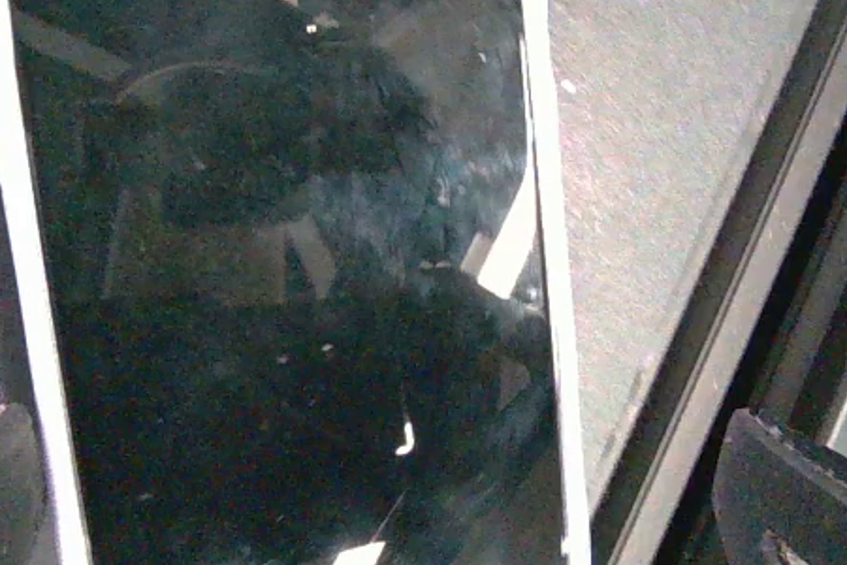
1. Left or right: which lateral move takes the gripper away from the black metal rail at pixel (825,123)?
left
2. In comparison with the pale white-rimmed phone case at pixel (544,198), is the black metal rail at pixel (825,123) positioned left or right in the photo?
right
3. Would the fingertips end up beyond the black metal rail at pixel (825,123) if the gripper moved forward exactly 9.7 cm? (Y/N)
Y
